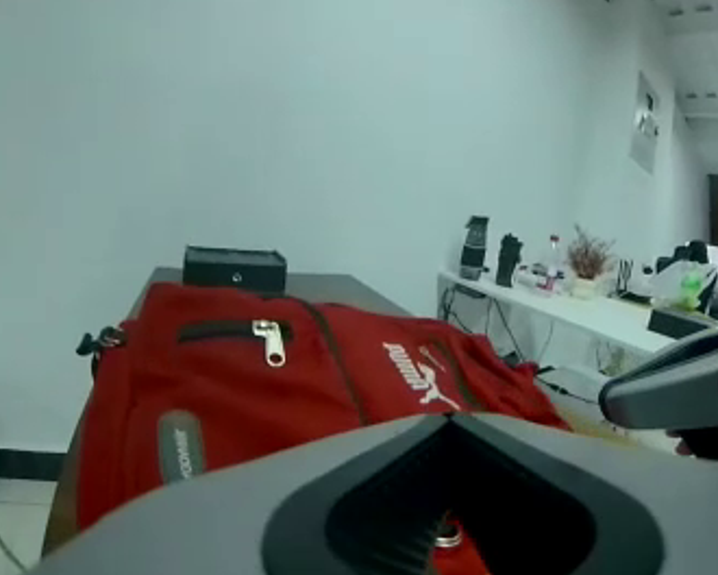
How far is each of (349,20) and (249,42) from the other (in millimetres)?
332

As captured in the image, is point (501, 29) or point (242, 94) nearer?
point (242, 94)

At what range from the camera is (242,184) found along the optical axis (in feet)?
3.041

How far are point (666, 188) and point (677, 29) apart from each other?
1278 millimetres

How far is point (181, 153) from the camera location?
0.836 meters

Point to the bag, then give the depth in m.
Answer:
(277, 373), 0.240 m

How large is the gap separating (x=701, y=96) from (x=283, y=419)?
4575 millimetres

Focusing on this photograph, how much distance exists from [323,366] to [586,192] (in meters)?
1.977

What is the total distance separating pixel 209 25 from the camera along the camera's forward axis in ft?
2.452

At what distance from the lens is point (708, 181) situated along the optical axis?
2.795 metres

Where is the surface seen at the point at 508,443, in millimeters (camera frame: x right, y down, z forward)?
(40, 45, 83)

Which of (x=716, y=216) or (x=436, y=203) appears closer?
(x=436, y=203)

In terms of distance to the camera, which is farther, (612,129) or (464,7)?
(612,129)

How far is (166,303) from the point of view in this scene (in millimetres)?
271

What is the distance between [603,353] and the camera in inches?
67.95

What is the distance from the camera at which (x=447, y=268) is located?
1.304m

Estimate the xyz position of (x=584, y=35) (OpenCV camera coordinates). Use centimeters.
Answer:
(124.0, -147.7, 129.8)

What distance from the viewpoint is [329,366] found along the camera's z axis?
260 mm
